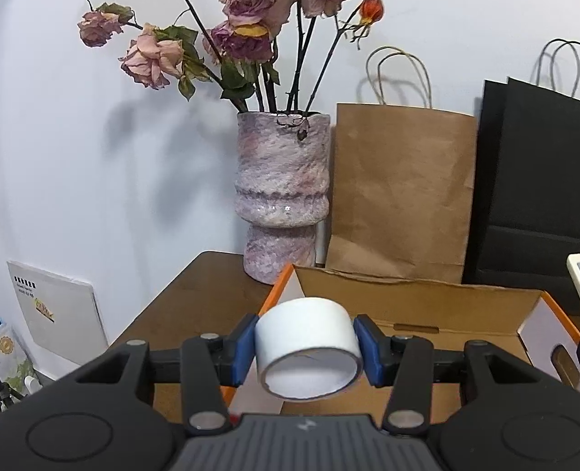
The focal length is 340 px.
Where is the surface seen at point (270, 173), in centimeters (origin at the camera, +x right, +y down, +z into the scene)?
(-2.5, -7.7, 41.7)

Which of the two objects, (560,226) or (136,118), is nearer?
(560,226)

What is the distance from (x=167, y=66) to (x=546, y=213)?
51.3 cm

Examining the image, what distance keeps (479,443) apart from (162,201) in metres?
0.641

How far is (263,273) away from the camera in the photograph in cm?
48.4

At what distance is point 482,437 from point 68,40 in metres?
0.854

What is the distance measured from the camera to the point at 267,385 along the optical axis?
0.415 ft

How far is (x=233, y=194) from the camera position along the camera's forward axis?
0.579 metres

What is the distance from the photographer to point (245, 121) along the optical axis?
0.411m

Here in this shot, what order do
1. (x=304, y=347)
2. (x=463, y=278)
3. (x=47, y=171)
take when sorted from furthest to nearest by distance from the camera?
(x=47, y=171) → (x=463, y=278) → (x=304, y=347)

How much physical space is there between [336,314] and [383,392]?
220mm

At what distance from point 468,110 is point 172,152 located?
0.506m

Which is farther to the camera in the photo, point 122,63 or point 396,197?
point 396,197

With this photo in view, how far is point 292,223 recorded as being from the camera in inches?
17.15

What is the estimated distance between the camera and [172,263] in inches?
25.88

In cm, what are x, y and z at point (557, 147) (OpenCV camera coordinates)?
(35.7, -12.0, 34.0)

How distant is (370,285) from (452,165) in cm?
20.7

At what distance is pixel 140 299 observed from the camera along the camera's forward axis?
716 mm

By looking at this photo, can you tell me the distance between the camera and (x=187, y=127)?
554 mm

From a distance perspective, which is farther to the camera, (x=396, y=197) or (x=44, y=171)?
(x=44, y=171)

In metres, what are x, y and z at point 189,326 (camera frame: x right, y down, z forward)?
(-0.122, 0.109, 0.389)

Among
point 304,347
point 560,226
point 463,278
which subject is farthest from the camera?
point 463,278

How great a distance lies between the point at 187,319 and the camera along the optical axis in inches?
15.79
